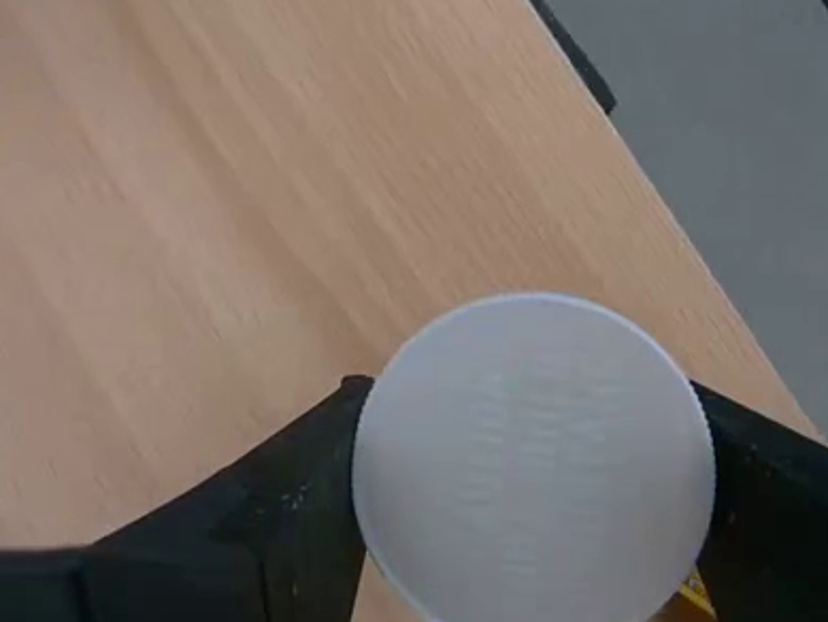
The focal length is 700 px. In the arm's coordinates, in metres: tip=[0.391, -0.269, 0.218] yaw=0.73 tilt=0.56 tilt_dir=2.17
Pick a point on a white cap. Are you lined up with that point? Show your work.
White cap: pixel (537, 452)
Spot straight below the gripper: (531, 400)
Gap right in the image ≈ -0.003 m
Gap up in the image ≈ -0.007 m
Image right, in the arm's axes = (cos(yaw), sin(yaw)) = (cos(0.73), sin(0.73)) = (0.745, 0.667)
Image up, in the arm's axes = (-sin(yaw), cos(yaw)) = (-0.667, 0.745)
Move = gap right · image right + gap up · image up = -0.003 · (0.745, 0.667) + (-0.007) · (-0.667, 0.745) = (0.002, -0.007) m
Target = tip + move = (0.391, -0.269) + (0.002, -0.007) = (0.393, -0.276) m
Length of the move = √(0.002² + (-0.007)²) = 0.007 m
Lined up (within 0.02 m)? 0.007 < 0.02, so yes
